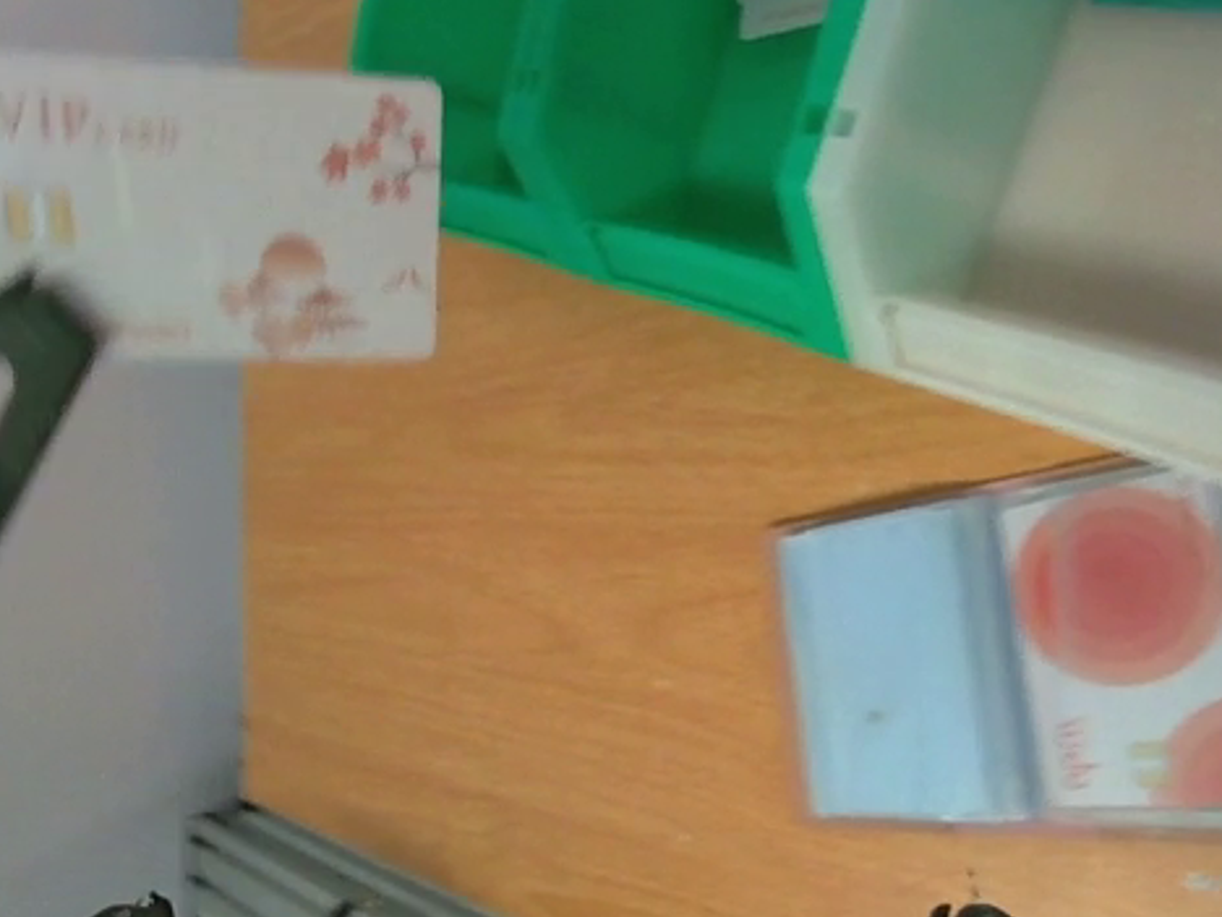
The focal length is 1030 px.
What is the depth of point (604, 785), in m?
0.43
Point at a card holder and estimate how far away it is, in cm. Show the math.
Position in the image: (1100, 643)
Endpoints: (1071, 823), (1089, 465)
Apparent size = sqrt((1089 - 1071)**2 + (823 - 465)**2) = 358 px
Physical size ~ 9.9 cm
Distance from the camera = focal length * physical size / apparent size = 1030 * 9.9 / 358 = 28.5 cm
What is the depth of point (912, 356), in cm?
28.0
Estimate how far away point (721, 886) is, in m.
0.39
